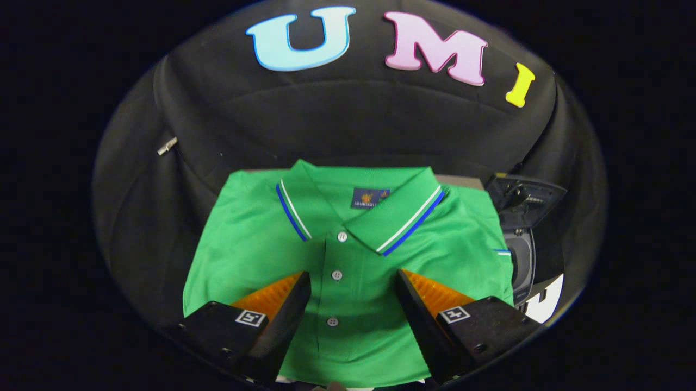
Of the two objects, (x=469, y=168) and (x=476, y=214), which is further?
(x=469, y=168)

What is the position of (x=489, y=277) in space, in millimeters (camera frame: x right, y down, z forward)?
(134, 82, 118)

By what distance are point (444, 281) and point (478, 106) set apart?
2.323 feet

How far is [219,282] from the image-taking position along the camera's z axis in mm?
128

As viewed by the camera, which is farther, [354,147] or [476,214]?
[354,147]

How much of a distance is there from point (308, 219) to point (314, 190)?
0.129 ft

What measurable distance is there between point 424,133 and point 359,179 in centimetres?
53.3

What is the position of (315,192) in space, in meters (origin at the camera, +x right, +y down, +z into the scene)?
(-0.039, -0.013, 0.192)

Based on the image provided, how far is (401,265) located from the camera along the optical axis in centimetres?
14.3

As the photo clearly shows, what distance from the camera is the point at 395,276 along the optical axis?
139 mm

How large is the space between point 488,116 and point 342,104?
1.899 ft

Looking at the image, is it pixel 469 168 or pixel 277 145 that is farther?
pixel 469 168

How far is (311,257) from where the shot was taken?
0.156 m

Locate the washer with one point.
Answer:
[519, 238]

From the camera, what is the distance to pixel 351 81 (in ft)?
1.353

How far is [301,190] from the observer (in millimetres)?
195

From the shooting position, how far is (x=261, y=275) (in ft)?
0.464

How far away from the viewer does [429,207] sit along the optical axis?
6.41 inches

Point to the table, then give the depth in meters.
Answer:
(462, 182), 0.230 meters
